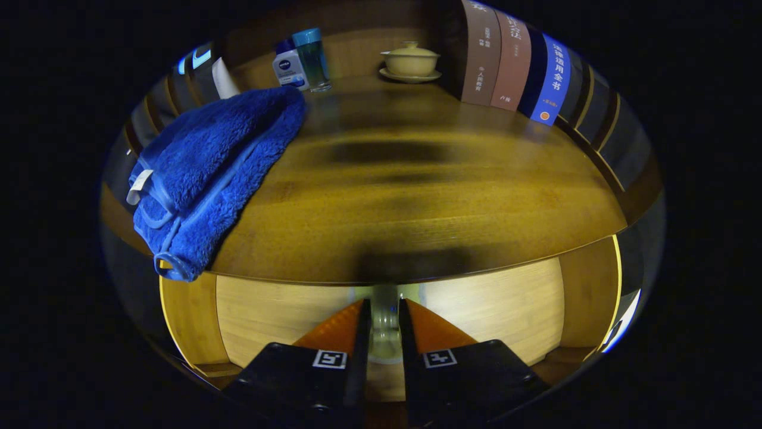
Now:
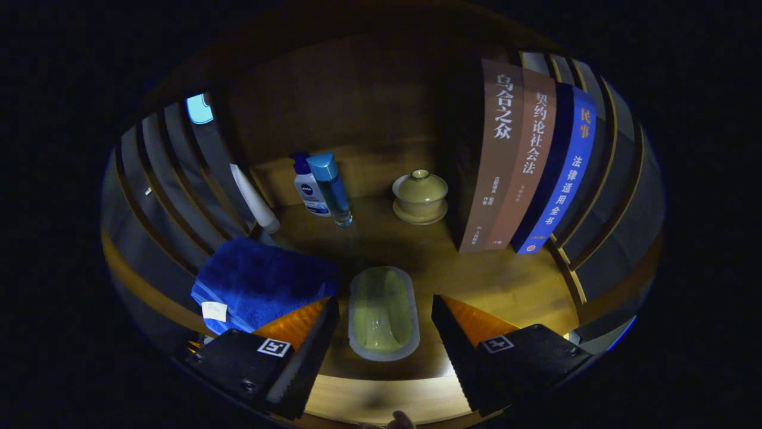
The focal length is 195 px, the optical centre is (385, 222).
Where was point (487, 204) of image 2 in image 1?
[485, 46]
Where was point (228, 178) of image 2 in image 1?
[208, 77]
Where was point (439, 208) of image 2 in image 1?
[432, 67]
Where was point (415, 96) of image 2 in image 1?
out of view
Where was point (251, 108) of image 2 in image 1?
out of view
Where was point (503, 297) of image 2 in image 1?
[533, 149]
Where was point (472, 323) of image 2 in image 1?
on the gripper
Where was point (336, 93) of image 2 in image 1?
out of view
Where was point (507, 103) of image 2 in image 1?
out of view
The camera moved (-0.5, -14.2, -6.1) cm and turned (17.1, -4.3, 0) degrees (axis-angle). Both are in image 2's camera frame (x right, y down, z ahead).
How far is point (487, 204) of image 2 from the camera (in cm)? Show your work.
Match in image 1: (485, 46)
Lens distortion: too large to triangulate
Depth by eye ≈ 18.5 cm
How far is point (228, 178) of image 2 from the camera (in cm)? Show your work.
Match in image 1: (208, 77)
Lens distortion: too large to triangulate
Depth by eye ≈ 24.8 cm
